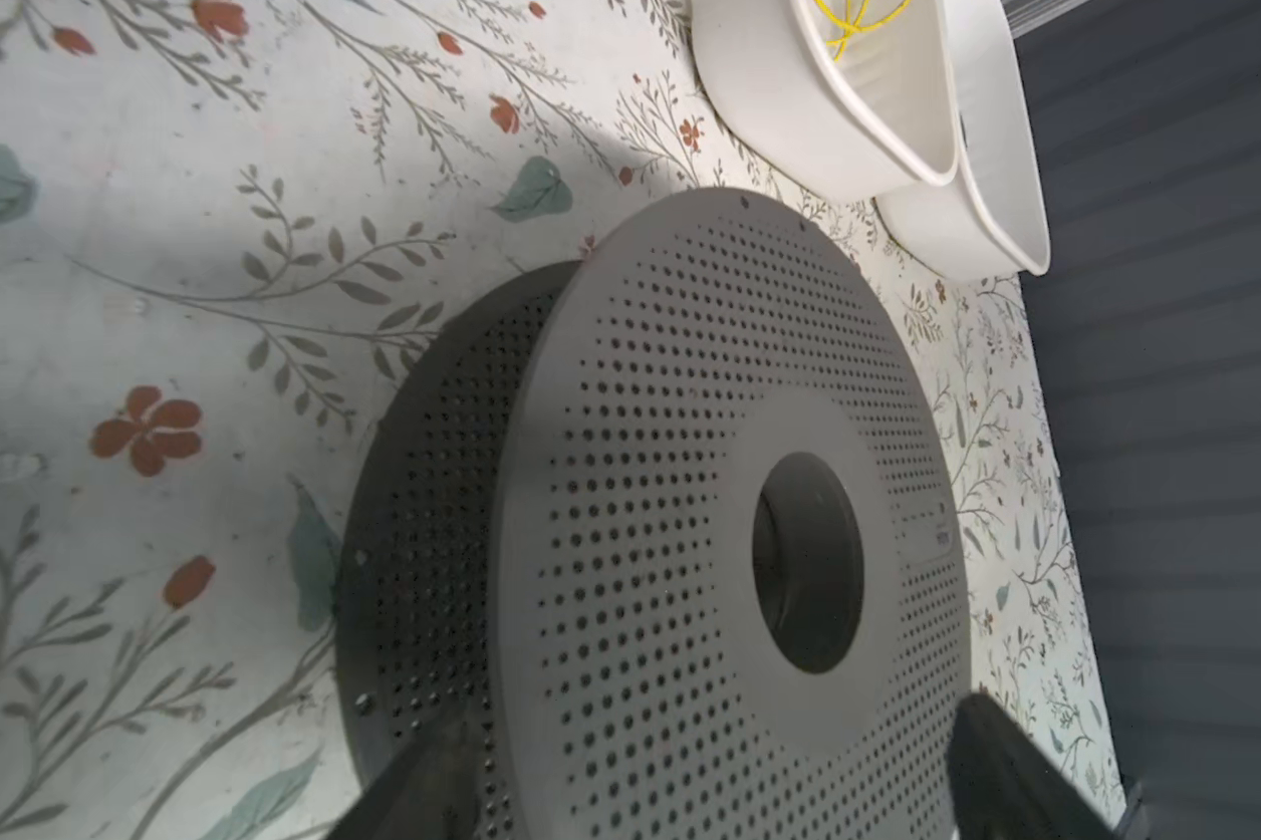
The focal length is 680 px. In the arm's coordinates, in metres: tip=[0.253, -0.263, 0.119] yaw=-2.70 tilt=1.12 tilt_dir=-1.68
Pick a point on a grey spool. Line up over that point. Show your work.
Grey spool: pixel (724, 688)
Going straight down, the gripper lands at: (556, 727)
Gap right in the picture ≈ 0.045 m
Gap up in the picture ≈ 0.004 m
Picture right, in the arm's axes = (cos(yaw), sin(yaw)) = (cos(-2.70), sin(-2.70)) = (-0.904, -0.427)
Picture up, in the arm's axes = (-sin(yaw), cos(yaw)) = (0.427, -0.904)
Move = gap right × picture right + gap up × picture up = 0.045 × (-0.904, -0.427) + 0.004 × (0.427, -0.904) = (-0.039, -0.023) m
Goal = tip + move = (0.253, -0.263) + (-0.039, -0.023) = (0.214, -0.286) m
Distance to move = √((-0.039)² + (-0.023)²) = 0.045 m
Lined up before moving (within 0.02 m)? 0.045 ≥ 0.02, so no
